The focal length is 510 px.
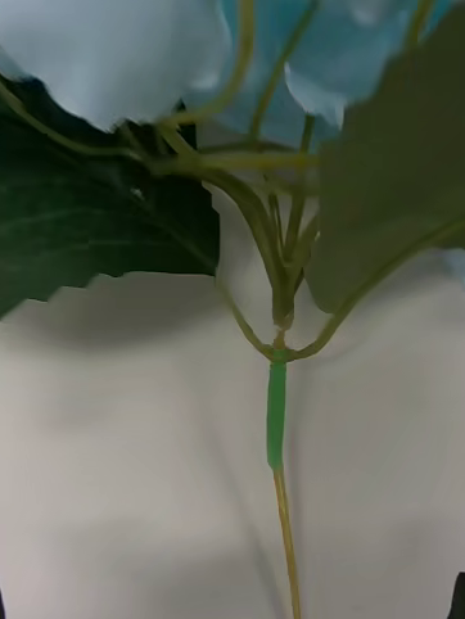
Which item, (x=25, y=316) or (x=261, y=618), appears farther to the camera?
(x=261, y=618)

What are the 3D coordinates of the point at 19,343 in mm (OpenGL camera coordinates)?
(-57, -9, -134)

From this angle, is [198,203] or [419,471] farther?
[419,471]

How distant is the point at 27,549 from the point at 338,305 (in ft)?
0.387

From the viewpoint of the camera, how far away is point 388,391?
0.485ft

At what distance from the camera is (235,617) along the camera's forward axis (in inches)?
6.31

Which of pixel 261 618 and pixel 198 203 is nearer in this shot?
pixel 198 203

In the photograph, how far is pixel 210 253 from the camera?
5.20 inches

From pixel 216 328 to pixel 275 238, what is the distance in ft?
0.095

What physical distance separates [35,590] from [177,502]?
0.177 feet

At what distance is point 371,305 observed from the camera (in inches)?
5.57

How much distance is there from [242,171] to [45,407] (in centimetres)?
8.3

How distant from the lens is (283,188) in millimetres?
129

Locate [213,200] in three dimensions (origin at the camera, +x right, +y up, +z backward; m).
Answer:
(-0.005, 0.028, -0.132)

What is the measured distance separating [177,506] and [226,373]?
0.148ft

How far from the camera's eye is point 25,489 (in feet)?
0.471

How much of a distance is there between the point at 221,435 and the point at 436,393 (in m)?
0.065

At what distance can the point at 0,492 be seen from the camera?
143mm

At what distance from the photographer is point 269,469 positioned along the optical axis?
150 mm

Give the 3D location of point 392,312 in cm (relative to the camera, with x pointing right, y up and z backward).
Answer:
(4.5, -0.1, -14.3)

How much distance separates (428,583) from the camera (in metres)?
0.165
